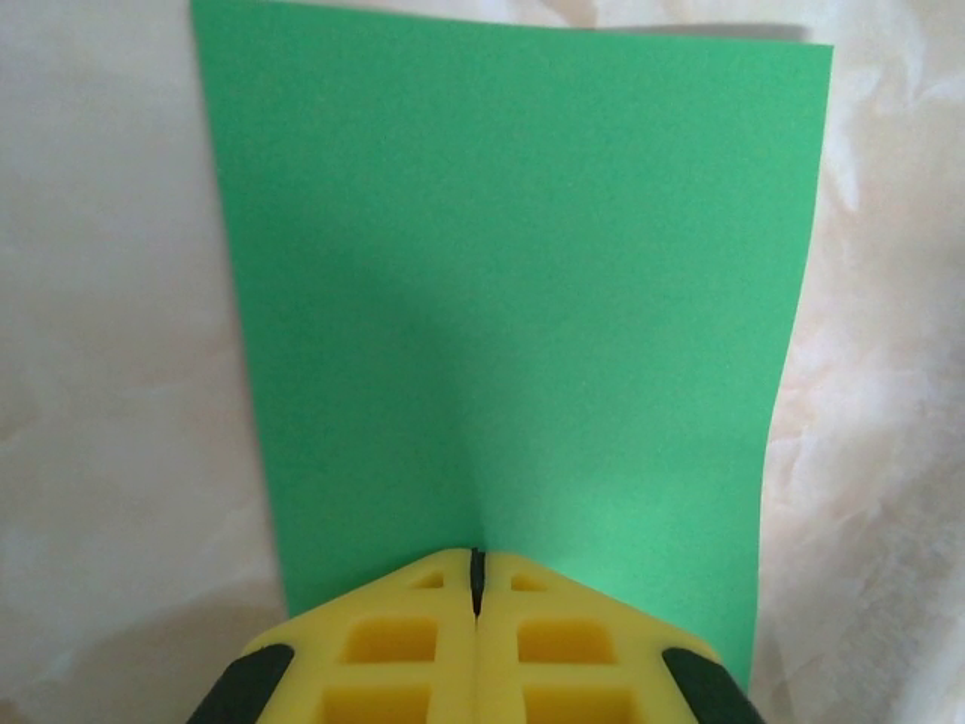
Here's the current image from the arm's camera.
### In this image, how far are the gripper's fingertips from the green sheet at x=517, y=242? Spell it out.
Five centimetres.

